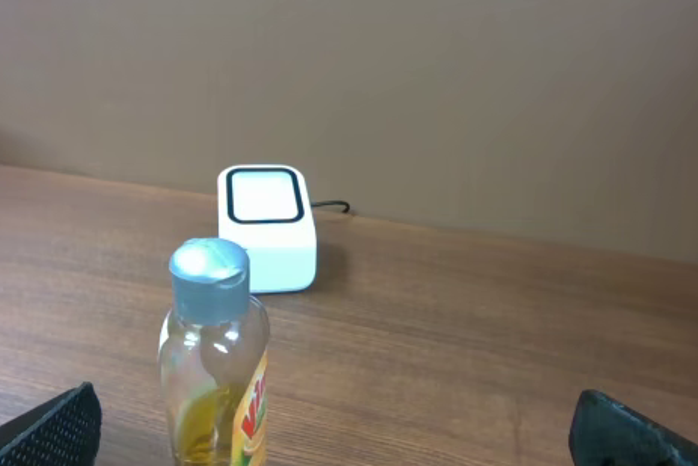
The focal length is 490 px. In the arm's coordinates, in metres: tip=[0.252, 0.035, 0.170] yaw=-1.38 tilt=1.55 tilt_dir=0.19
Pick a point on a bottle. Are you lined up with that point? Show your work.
Bottle: at (214, 347)
Where the gripper would land if lowered straight down: below the picture
Error right in the picture ≈ -0.045 m
Error up in the picture ≈ 0.084 m
Picture right, in the arm's axes = (cos(yaw), sin(yaw)) = (cos(-1.38), sin(-1.38)) = (0.190, -0.982)
Picture up, in the arm's axes = (-sin(yaw), cos(yaw)) = (0.982, 0.190)
Move = error right · picture right + error up · picture up = -0.045 · (0.190, -0.982) + 0.084 · (0.982, 0.190) = (0.074, 0.060) m
Goal = tip + move = (0.252, 0.035) + (0.074, 0.060) = (0.326, 0.095) m
Length of the move = √(0.074² + 0.060²) = 0.095 m
Lined up (within 0.02 m)? 0.095 ≥ 0.02, so no
